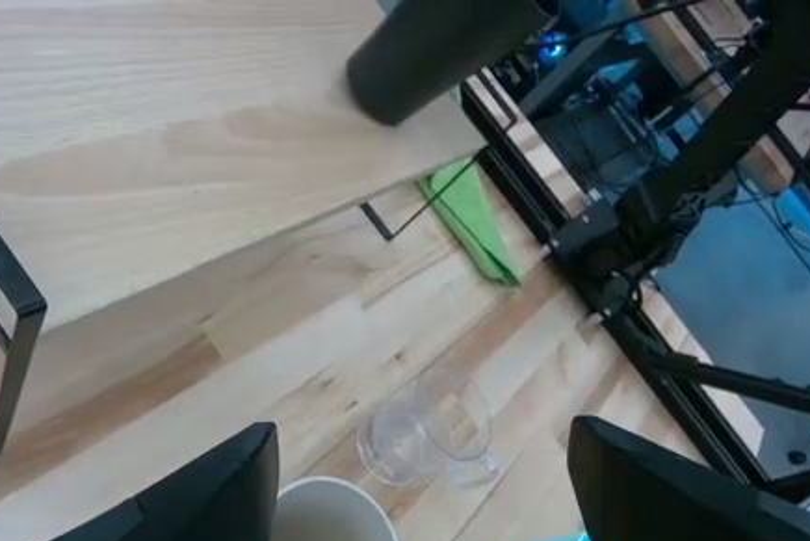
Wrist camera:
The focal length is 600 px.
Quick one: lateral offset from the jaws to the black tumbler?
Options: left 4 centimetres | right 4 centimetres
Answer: right 4 centimetres
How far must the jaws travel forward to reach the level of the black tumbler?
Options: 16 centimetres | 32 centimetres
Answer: 32 centimetres
